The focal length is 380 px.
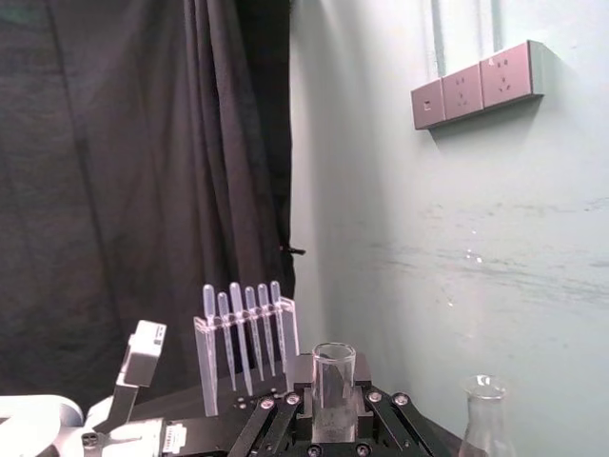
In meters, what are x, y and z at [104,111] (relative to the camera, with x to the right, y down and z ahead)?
(-0.607, -0.365, 1.106)

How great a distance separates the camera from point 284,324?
2.127 ft

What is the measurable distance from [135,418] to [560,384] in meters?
0.762

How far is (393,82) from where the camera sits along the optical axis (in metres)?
0.924

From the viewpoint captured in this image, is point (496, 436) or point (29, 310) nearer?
point (496, 436)

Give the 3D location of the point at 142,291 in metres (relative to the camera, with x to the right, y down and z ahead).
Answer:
(-0.514, 0.178, 1.157)

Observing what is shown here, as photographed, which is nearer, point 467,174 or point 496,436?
point 496,436

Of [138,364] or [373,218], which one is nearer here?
[138,364]

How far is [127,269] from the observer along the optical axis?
3.752ft

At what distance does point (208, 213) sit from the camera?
1.062m

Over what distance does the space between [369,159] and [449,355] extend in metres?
0.550

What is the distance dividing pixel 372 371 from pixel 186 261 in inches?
26.63

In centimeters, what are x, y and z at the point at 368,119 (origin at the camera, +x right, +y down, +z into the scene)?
(16.7, -31.7, 103.2)

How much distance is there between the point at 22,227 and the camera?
3.499 ft

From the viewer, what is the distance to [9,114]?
104.6 centimetres

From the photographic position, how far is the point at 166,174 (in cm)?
115.5

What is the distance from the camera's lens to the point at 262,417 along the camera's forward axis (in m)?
0.141

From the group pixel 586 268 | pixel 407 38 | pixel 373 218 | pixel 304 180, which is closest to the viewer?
pixel 586 268

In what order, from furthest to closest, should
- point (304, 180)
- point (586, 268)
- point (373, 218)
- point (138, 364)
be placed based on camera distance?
point (304, 180) > point (373, 218) > point (586, 268) > point (138, 364)

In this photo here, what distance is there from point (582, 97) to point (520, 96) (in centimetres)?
8.5

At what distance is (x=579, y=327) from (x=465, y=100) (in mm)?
446

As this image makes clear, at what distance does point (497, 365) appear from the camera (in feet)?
2.522

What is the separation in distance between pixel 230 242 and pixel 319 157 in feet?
1.515
